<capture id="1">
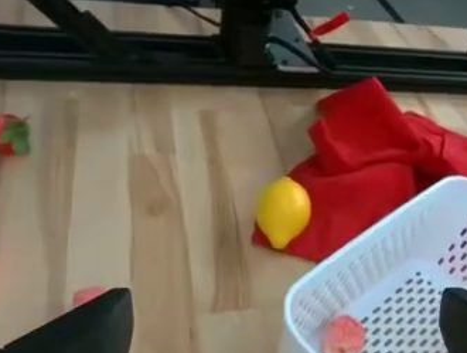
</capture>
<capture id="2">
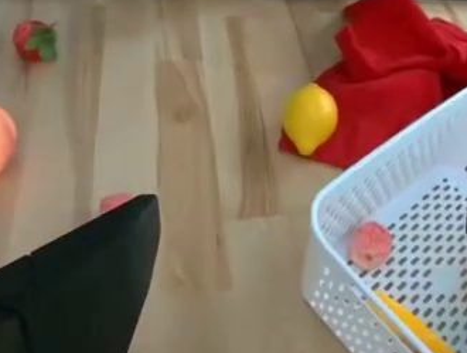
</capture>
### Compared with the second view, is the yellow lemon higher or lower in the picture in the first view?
lower

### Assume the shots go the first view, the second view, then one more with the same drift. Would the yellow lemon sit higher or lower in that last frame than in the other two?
higher

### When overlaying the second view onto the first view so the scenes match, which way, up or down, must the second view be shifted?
down

